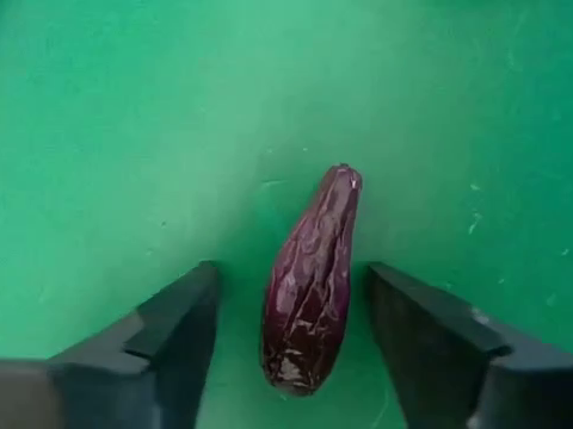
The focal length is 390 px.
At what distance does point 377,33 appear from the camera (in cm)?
11.2

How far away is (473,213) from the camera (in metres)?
0.111

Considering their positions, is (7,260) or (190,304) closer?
(190,304)

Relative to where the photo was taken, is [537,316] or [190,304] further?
[537,316]

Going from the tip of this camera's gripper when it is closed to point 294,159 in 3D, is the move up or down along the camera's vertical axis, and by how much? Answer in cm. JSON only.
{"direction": "up", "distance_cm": 3.6}

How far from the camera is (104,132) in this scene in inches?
4.19

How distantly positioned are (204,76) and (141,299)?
6.5 centimetres

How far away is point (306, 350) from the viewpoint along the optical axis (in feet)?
0.293

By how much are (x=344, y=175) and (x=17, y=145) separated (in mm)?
92

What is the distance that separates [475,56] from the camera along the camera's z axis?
11.3 cm

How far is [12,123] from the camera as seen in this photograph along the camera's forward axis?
0.345 feet

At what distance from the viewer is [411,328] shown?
3.27 inches

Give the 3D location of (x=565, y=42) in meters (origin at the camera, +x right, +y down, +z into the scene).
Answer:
(0.078, -0.049, 0.114)

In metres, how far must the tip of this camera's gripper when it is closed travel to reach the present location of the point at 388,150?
0.046

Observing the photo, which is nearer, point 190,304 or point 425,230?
point 190,304

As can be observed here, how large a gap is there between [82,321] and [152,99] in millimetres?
66

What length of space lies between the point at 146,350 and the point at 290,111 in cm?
7.5

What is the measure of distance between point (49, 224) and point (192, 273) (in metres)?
0.047

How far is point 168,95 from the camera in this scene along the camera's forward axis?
108mm

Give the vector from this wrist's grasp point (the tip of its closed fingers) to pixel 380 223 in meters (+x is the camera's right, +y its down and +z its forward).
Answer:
(0.024, -0.018, 0.000)

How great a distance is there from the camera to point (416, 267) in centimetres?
11.0

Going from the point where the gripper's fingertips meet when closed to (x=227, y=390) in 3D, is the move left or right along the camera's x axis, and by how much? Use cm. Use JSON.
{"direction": "left", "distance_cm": 1.9}

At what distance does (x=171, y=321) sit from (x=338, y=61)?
8.3 cm

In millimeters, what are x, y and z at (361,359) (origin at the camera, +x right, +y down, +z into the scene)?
(21, 40, 109)

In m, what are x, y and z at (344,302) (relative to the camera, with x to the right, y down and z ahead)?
(0.013, 0.020, 0.091)
